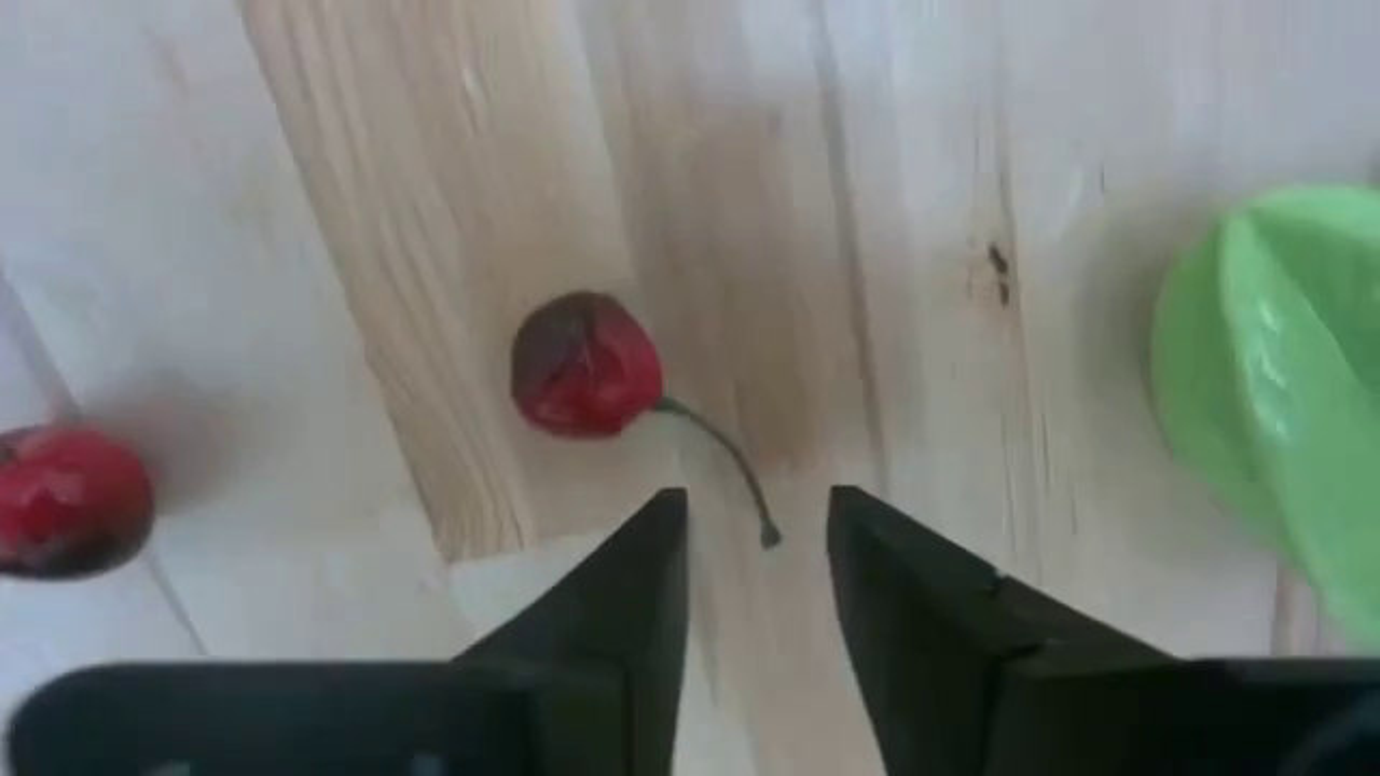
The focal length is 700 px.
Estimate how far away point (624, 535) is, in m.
0.086
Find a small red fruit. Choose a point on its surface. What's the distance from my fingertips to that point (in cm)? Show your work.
Where the fingertips would meet: pixel (761, 512), depth ≈ 10.9 cm
Small red fruit: pixel (74, 481), depth ≈ 9.2 cm
Ahead = object depth - fingertip depth = 9.2 - 10.9 = -1.7 cm
Right of the fingertips ≈ -9.2 cm
Down from the fingertips ≈ -0.7 cm
Total distance = sqrt(ahead^2 + right^2 + down^2) = sqrt((-1.7)^2 + (-9.2)^2 + (-0.7)^2) = 9.4 cm
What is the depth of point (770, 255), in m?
0.110
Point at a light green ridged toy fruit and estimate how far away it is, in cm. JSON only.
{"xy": [1266, 311], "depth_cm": 9.8}
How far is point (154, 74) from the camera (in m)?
0.094
